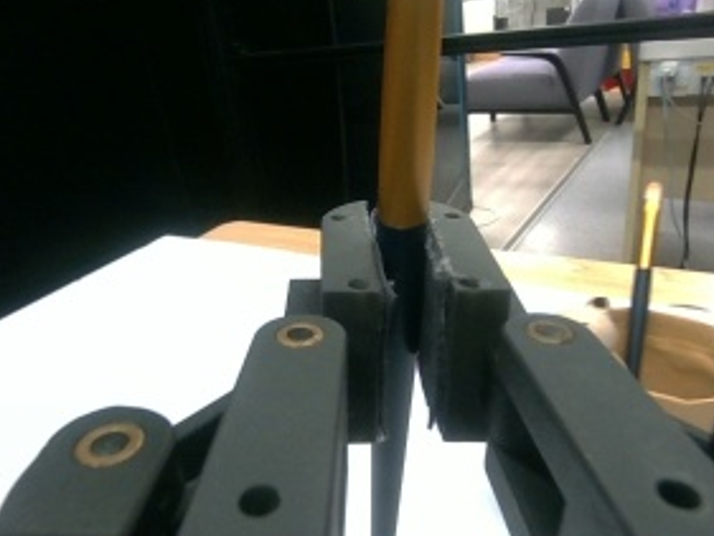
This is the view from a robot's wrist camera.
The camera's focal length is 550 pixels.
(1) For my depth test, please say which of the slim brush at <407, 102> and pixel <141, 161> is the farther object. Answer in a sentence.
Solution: I think pixel <141, 161>.
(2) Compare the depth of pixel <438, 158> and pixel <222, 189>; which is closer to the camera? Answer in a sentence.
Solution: It looks like pixel <222, 189> is nearer.
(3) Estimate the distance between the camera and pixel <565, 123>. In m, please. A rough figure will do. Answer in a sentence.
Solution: It's about 3.6m away.
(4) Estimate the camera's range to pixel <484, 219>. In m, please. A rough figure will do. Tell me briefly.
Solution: About 2.3m from the camera.
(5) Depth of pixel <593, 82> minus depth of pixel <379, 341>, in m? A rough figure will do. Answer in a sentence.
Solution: Pixel <593, 82> is farther by 3.3m.
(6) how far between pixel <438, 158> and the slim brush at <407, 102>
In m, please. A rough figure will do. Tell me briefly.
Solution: Looks like 1.9m.
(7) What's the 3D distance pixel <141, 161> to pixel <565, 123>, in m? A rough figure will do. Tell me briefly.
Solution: Roughly 3.0m in a straight line.
